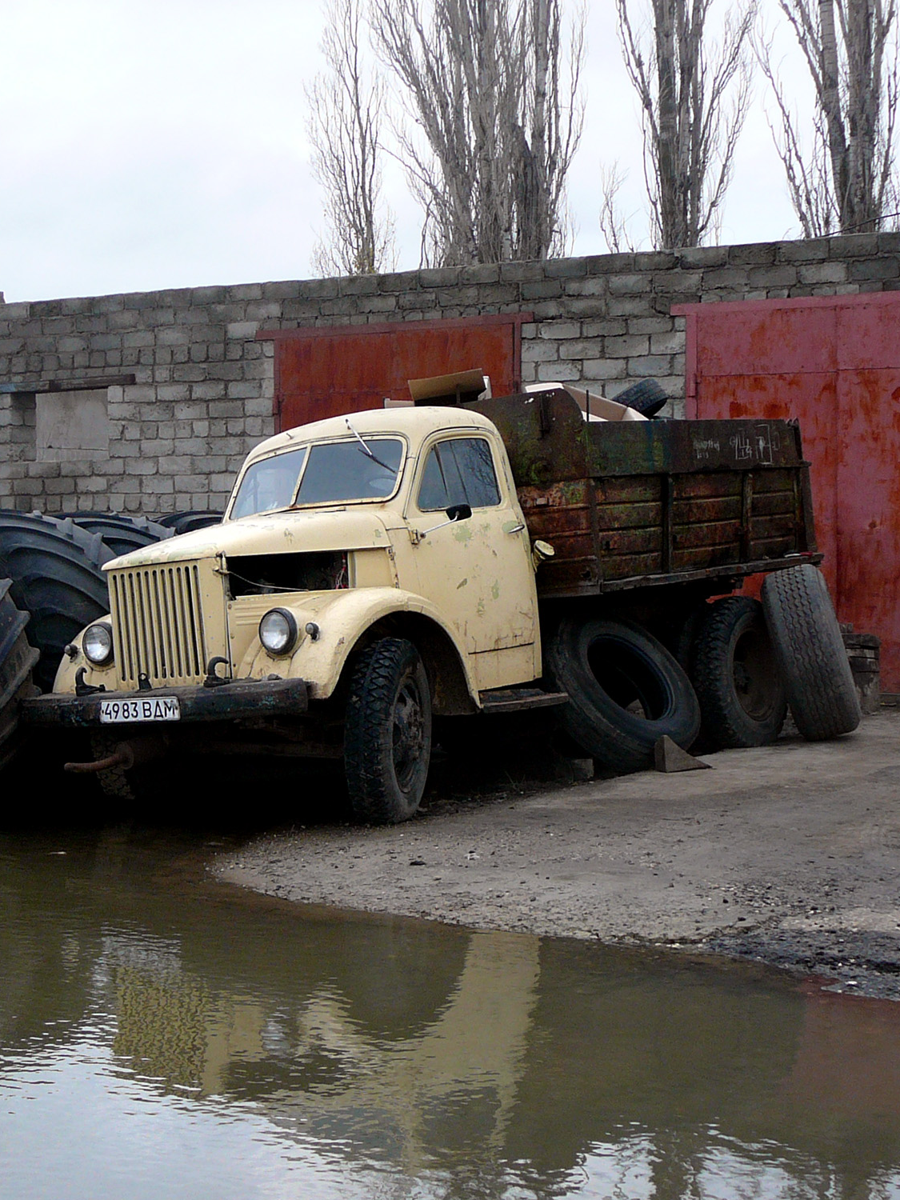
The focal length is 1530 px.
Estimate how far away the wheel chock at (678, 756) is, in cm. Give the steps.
Opposite edges: (661, 735), (707, 768)
True size ≈ 31.9 cm
Size in the image = √((707 - 661)² + (768 - 735)²) = 57 px
Distance = focal length · true size / size in the image = 1530 · 31.9 / 57 = 856.3 cm
